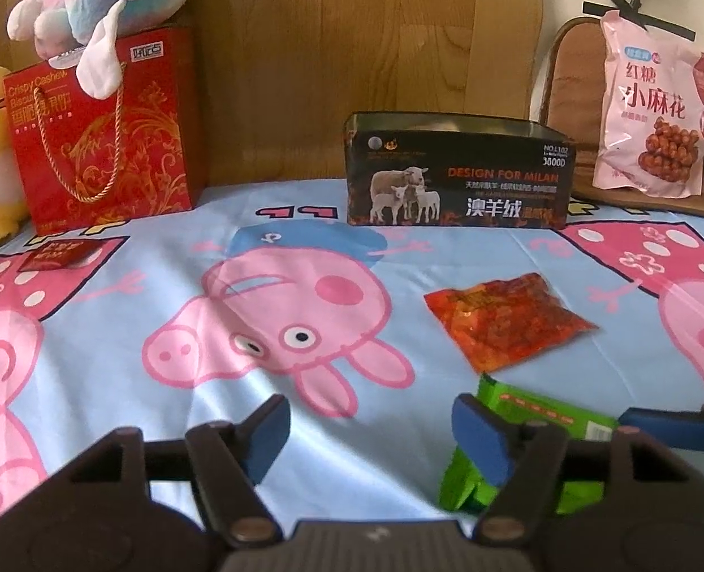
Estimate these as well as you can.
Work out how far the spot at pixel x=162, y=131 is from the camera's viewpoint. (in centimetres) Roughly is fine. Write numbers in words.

thirty-seven centimetres

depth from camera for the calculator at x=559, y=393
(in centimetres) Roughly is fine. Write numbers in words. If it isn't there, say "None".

None

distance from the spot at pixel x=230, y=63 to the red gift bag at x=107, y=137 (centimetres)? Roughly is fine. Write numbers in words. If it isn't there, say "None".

seventeen centimetres

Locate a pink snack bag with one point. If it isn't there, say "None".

x=653, y=109

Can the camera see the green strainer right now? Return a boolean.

false

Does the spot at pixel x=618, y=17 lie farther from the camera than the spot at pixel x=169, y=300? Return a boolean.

true

